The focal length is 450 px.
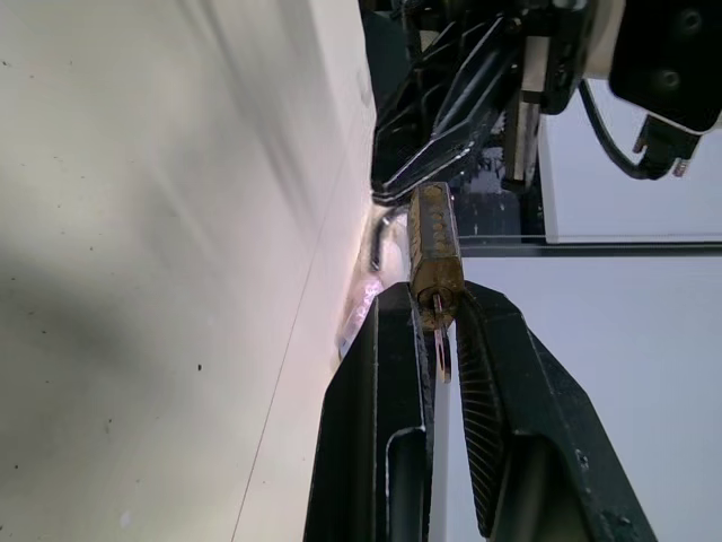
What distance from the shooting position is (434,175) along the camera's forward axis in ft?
0.368

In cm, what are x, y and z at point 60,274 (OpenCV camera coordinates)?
(-8.4, 0.1, 12.6)

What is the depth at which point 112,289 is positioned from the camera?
0.475 ft

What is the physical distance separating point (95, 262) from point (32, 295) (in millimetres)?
25

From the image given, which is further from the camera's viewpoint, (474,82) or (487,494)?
(474,82)

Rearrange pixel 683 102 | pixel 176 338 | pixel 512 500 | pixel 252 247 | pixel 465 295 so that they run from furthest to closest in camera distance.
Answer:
pixel 252 247 → pixel 176 338 → pixel 683 102 → pixel 465 295 → pixel 512 500

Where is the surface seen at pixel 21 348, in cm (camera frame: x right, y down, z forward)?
(-8.5, 2.0, 11.2)

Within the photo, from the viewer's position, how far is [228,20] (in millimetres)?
221

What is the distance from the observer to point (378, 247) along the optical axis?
497mm

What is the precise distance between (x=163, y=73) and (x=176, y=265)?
2.96 inches

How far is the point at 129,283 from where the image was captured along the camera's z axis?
0.153 meters

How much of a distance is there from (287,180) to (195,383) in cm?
16.0

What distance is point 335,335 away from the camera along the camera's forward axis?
41.6 centimetres

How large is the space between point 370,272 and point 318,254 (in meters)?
0.114

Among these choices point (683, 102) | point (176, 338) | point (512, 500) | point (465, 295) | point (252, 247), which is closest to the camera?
point (512, 500)

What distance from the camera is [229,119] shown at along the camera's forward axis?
0.739 ft

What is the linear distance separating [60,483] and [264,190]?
18.6cm

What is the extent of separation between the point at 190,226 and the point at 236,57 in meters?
0.101

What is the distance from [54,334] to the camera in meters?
0.122

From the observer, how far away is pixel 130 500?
0.487 feet

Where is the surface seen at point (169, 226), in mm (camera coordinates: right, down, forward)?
(-74, -18, 177)

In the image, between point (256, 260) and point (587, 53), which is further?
point (256, 260)

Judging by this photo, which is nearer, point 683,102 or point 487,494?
point 487,494
